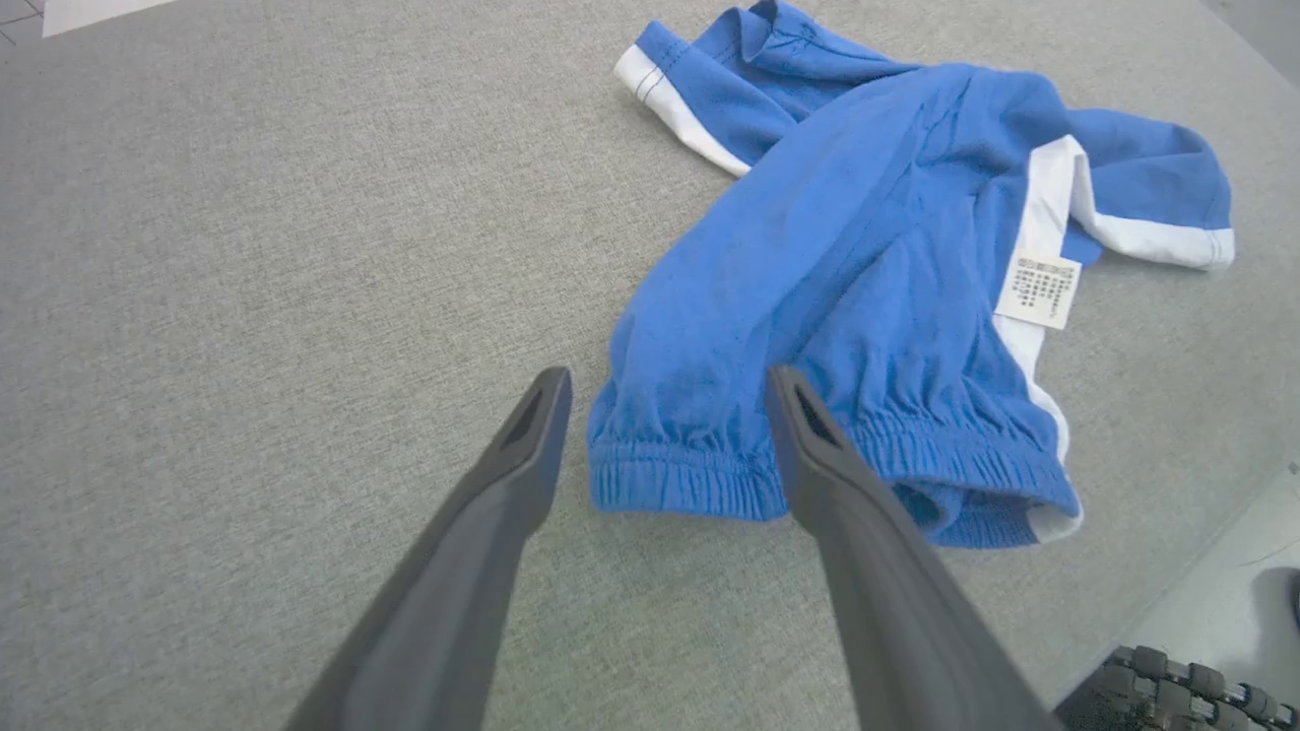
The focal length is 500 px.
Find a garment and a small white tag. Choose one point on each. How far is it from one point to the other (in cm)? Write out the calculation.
Garment: pixel (922, 169), depth: about 18.9 cm
Small white tag: pixel (1040, 285), depth: about 18.0 cm
Difference across the image: about 6.1 cm
Depth difference = 18.9 - 18.0 = 0.9 cm
Total distance = sqrt(difference across the image^2 + depth difference^2) = sqrt(6.1^2 + 0.9^2) = 6.2 cm
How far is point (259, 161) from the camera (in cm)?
19.5
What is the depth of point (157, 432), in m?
0.152
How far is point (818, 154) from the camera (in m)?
0.179
